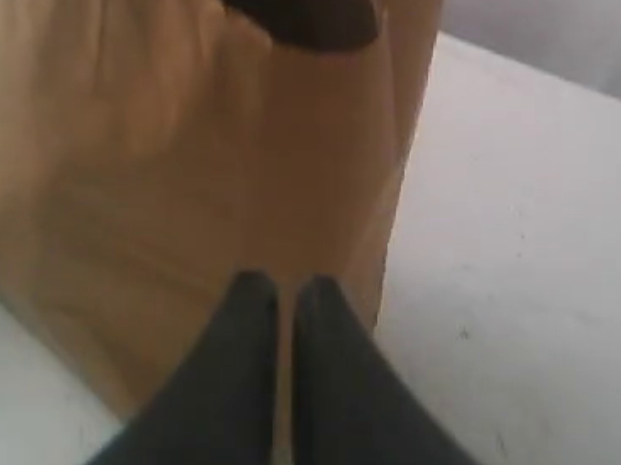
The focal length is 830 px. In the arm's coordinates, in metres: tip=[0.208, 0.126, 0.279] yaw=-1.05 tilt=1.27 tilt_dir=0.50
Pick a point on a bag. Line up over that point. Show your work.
Bag: pixel (164, 125)
Going straight down, the gripper lands: below the image
Gap right in the image: about -0.034 m
Gap up in the image: about 0.141 m
Image right, in the arm's axes = (cos(yaw), sin(yaw)) = (cos(-1.05), sin(-1.05)) = (0.498, -0.867)
Image up, in the arm's axes = (-sin(yaw), cos(yaw)) = (0.867, 0.498)
Move = gap right * image right + gap up * image up = -0.034 * (0.498, -0.867) + 0.141 * (0.867, 0.498) = (0.105, 0.100) m
New position = tip + move = (0.208, 0.126) + (0.105, 0.100) = (0.313, 0.226) m
Length of the move = sqrt(0.105^2 + 0.100^2) = 0.145 m
Already lined up (within 0.02 m)? 0.145 >= 0.02, so no
